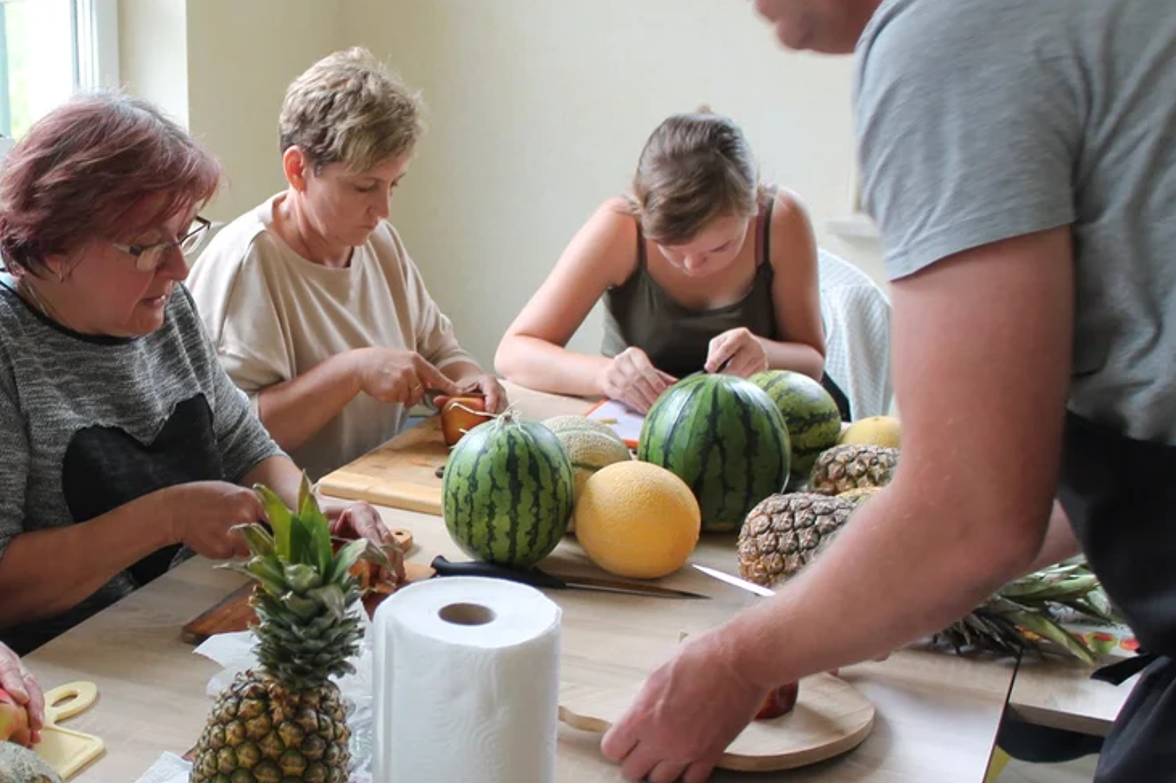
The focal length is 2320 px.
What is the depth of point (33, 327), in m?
2.426
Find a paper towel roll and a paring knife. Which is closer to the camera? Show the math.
Paper towel roll: at (463, 751), depth ≈ 169.0 cm
Paring knife: at (561, 582), depth ≈ 235.8 cm
Compare the depths: 169.0 < 235.8
Closer to the camera: paper towel roll
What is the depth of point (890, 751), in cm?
200.5
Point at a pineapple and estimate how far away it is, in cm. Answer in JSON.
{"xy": [292, 671], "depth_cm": 188.5}
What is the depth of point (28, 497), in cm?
242.9
